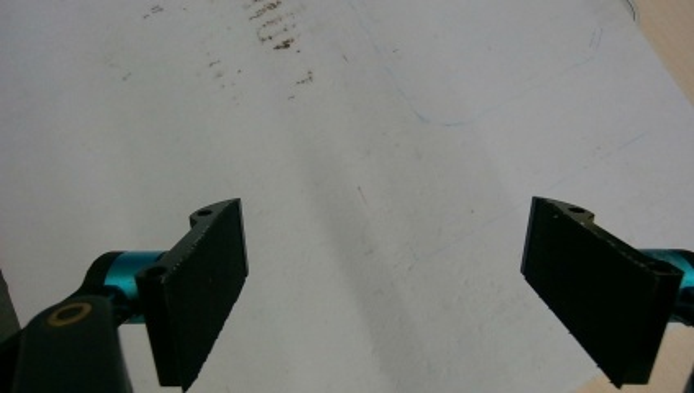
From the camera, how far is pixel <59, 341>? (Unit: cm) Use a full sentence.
Looking through the camera, pixel <59, 341> is about 5.2 centimetres away.
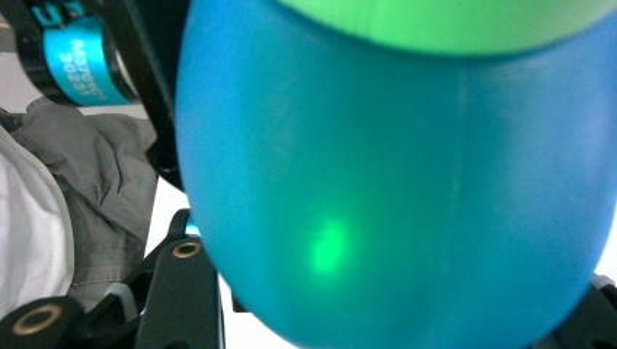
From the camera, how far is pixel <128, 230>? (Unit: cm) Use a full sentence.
Looking through the camera, pixel <128, 230> is about 35.6 centimetres away.
